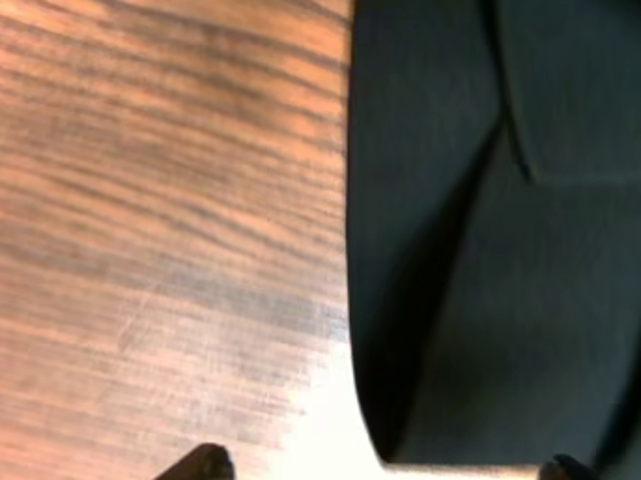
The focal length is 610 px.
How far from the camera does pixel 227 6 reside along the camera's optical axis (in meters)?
0.133

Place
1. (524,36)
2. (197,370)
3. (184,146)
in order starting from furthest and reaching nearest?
(197,370) → (184,146) → (524,36)

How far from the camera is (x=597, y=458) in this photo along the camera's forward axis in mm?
133

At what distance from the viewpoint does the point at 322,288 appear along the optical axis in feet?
0.507

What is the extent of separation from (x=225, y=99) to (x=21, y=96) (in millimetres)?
46

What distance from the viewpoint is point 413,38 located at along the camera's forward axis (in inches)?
5.06

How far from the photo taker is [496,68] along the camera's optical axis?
0.128m

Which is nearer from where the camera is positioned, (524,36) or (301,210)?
(524,36)

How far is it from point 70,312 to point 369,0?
10.8 centimetres

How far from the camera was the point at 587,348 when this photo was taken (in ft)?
0.425

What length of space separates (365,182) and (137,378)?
84mm

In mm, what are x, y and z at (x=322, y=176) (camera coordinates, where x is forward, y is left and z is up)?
(144, -1, 15)

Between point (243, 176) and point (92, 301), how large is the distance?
0.053m

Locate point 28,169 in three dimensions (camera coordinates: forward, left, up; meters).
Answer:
(0.151, 0.068, 0.016)

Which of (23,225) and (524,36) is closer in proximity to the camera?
(524,36)

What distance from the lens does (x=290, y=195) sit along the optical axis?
0.481ft

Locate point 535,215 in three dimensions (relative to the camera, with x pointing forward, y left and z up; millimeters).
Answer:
(130, -48, 5)

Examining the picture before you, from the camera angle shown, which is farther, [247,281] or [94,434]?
[94,434]

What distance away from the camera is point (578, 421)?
0.433 ft

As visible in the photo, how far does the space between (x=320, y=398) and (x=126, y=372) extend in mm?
53

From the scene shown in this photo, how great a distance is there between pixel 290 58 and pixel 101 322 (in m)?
0.084

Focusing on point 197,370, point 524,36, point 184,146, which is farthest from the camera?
point 197,370

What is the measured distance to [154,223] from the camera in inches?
6.01
